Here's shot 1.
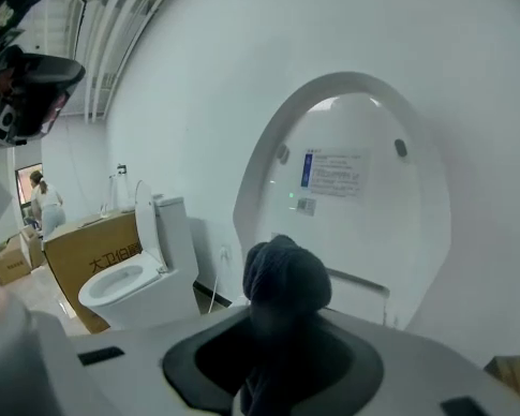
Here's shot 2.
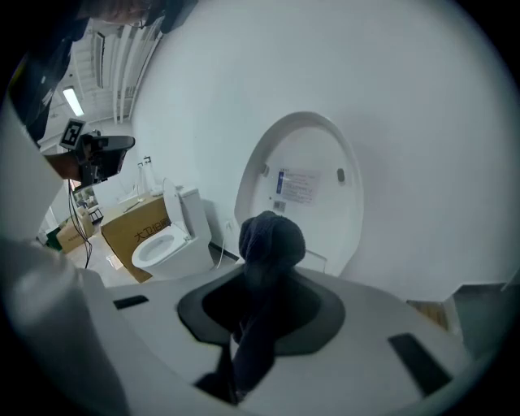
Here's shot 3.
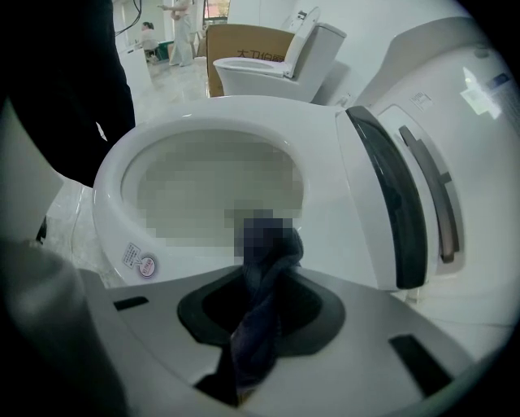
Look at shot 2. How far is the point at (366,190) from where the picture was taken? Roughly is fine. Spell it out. thirty centimetres
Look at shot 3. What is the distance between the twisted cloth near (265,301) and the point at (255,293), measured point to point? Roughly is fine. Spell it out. one centimetre
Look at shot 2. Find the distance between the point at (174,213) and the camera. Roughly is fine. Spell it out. eighty centimetres
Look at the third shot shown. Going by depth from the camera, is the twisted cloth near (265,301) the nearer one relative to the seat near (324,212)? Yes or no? yes
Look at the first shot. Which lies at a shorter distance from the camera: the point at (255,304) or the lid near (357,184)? the point at (255,304)
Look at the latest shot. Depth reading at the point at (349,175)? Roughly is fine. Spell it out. sixteen centimetres
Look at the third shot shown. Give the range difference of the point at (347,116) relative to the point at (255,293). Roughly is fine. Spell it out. eight centimetres
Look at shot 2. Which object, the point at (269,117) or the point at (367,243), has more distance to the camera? the point at (269,117)
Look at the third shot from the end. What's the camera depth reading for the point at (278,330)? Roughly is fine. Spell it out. eight centimetres
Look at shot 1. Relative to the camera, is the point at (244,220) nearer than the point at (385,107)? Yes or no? no
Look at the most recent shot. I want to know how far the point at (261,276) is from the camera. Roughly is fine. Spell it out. nine centimetres
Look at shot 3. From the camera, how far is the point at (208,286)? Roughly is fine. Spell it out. seven centimetres
